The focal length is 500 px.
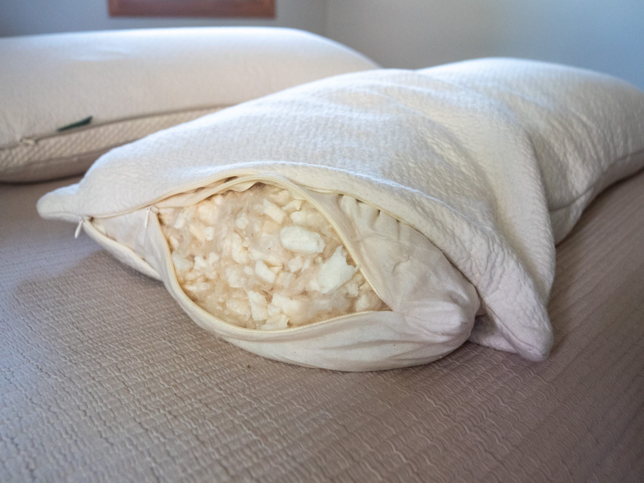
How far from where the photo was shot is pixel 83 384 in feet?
1.80

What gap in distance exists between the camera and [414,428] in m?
0.51

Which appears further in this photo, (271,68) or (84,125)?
(271,68)

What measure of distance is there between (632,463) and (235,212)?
51 cm

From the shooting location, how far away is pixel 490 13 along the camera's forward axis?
2.12m

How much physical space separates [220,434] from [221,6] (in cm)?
218

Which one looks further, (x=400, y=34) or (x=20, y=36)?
(x=400, y=34)

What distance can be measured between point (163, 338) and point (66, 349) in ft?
0.37

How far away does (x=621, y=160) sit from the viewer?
106 centimetres

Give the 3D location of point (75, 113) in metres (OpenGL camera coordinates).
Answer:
(-0.53, 0.28, -1.07)

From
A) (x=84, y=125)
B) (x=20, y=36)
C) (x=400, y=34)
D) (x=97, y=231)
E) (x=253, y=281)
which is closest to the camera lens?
(x=253, y=281)

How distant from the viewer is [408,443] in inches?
19.3

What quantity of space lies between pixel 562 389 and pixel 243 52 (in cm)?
118

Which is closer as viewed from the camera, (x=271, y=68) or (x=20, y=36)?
(x=271, y=68)

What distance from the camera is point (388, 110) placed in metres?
0.79

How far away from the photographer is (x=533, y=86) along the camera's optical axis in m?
1.00

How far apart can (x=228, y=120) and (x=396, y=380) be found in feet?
1.51

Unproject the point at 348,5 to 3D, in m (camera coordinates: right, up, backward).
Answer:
(0.14, 1.25, -2.64)

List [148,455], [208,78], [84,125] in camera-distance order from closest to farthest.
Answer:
[148,455]
[84,125]
[208,78]

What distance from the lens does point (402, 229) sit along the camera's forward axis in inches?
22.5

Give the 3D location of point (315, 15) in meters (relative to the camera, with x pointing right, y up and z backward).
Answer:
(-0.04, 1.22, -2.69)

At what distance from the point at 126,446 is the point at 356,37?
101 inches

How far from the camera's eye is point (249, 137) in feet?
2.30
